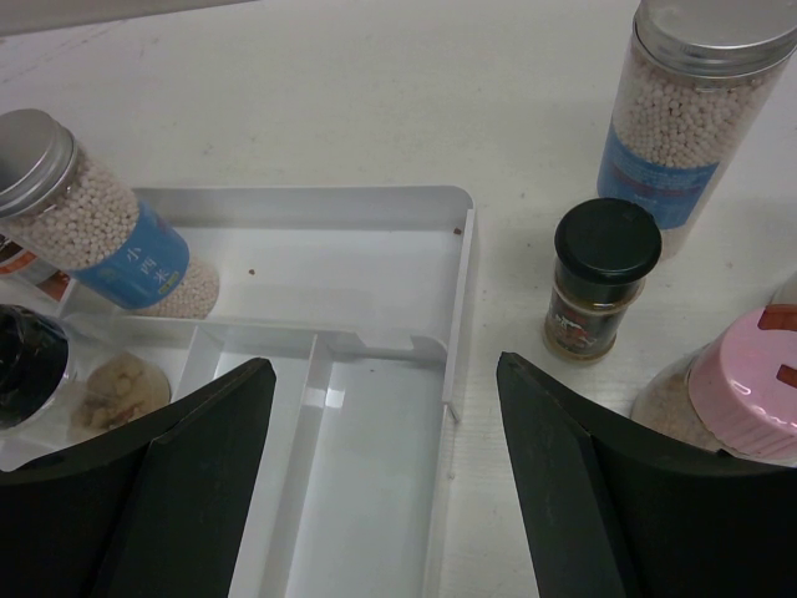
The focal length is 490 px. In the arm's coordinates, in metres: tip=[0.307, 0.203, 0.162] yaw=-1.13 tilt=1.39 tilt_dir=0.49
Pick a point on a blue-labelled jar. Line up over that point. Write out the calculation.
Blue-labelled jar: pixel (106, 229)
Spot straight below the gripper: (441, 449)
Error right in the image ~ -0.160 m
Error up in the image ~ 0.103 m
Image right, in the arm's axes = (cos(yaw), sin(yaw)) = (cos(-1.13), sin(-1.13)) = (0.427, -0.904)
Image up, in the arm's axes = (-sin(yaw), cos(yaw)) = (0.904, 0.427)
Move = error right * image right + error up * image up = -0.160 * (0.427, -0.904) + 0.103 * (0.904, 0.427) = (0.025, 0.189) m
Goal = tip + move = (0.307, 0.203) + (0.025, 0.189) = (0.332, 0.392) m
Length of the move = sqrt(0.025**2 + 0.189**2) = 0.191 m
Lined up before the move (within 0.02 m)? 0.191 >= 0.02, so no
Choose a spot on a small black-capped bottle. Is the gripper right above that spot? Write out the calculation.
Small black-capped bottle: pixel (600, 280)
Spot straight below the gripper: (441, 449)
Error right in the image ~ 0.075 m
Error up in the image ~ 0.045 m
Image right, in the arm's axes = (cos(yaw), sin(yaw)) = (cos(-1.13), sin(-1.13)) = (0.427, -0.904)
Image up, in the arm's axes = (-sin(yaw), cos(yaw)) = (0.904, 0.427)
Move = error right * image right + error up * image up = 0.075 * (0.427, -0.904) + 0.045 * (0.904, 0.427) = (0.073, -0.049) m
Goal = tip + move = (0.307, 0.203) + (0.073, -0.049) = (0.380, 0.154) m
Length of the move = sqrt(0.073**2 + (-0.049)**2) = 0.088 m
Lined up (within 0.02 m)? 0.088 >= 0.02, so no
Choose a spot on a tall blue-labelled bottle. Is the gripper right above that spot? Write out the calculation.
Tall blue-labelled bottle: pixel (679, 112)
Spot straight below the gripper: (441, 449)
Error right in the image ~ 0.118 m
Error up in the image ~ 0.109 m
Image right, in the arm's axes = (cos(yaw), sin(yaw)) = (cos(-1.13), sin(-1.13)) = (0.427, -0.904)
Image up, in the arm's axes = (-sin(yaw), cos(yaw)) = (0.904, 0.427)
Move = error right * image right + error up * image up = 0.118 * (0.427, -0.904) + 0.109 * (0.904, 0.427) = (0.149, -0.060) m
Goal = tip + move = (0.307, 0.203) + (0.149, -0.060) = (0.456, 0.143) m
Length of the move = sqrt(0.149**2 + (-0.060)**2) = 0.161 m
Lined up (within 0.02 m)? 0.161 >= 0.02, so no
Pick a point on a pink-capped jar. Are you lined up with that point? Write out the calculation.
Pink-capped jar: pixel (754, 380)
Spot straight below the gripper: (441, 449)
Error right in the image ~ 0.115 m
Error up in the image ~ -0.001 m
Image right, in the arm's axes = (cos(yaw), sin(yaw)) = (cos(-1.13), sin(-1.13)) = (0.427, -0.904)
Image up, in the arm's axes = (-sin(yaw), cos(yaw)) = (0.904, 0.427)
Move = error right * image right + error up * image up = 0.115 * (0.427, -0.904) + (-0.001) * (0.904, 0.427) = (0.048, -0.104) m
Goal = tip + move = (0.307, 0.203) + (0.048, -0.104) = (0.355, 0.099) m
Length of the move = sqrt(0.048**2 + (-0.104)**2) = 0.115 m
Lined up (within 0.02 m)? 0.115 >= 0.02, so no
